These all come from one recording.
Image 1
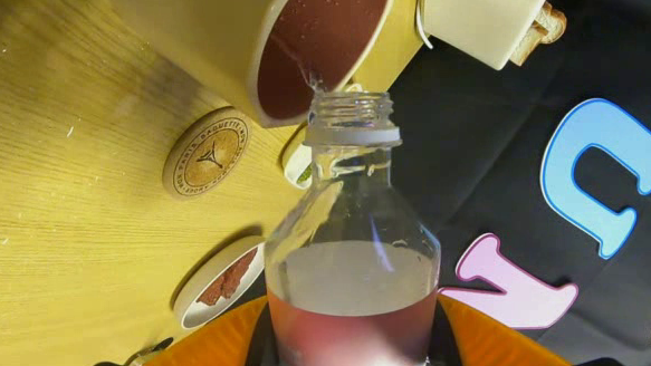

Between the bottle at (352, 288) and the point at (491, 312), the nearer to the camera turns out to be the bottle at (352, 288).
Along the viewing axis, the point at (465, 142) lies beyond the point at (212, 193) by thirteen inches.
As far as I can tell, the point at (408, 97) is twenty-seven inches from the camera.
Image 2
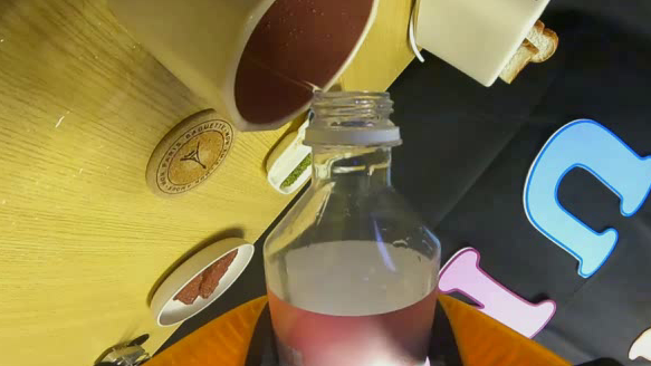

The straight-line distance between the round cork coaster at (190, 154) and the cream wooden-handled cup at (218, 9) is eight inches.
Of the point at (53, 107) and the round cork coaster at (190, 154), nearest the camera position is the point at (53, 107).
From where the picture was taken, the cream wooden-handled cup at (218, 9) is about three inches away.
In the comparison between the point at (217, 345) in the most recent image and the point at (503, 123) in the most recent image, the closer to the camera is the point at (217, 345) in the most recent image.
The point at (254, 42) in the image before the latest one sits three inches from the camera.
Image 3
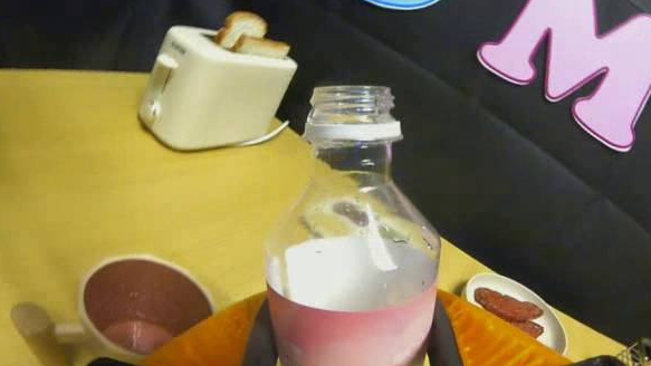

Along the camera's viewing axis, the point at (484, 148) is twenty-four inches out.
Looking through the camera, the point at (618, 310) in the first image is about twenty-three inches away.
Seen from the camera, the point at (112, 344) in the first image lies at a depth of thirteen inches.
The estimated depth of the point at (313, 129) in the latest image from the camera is four inches.
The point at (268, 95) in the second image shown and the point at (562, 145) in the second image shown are twenty-eight inches apart.
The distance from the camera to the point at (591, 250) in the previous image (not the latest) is twenty-four inches.
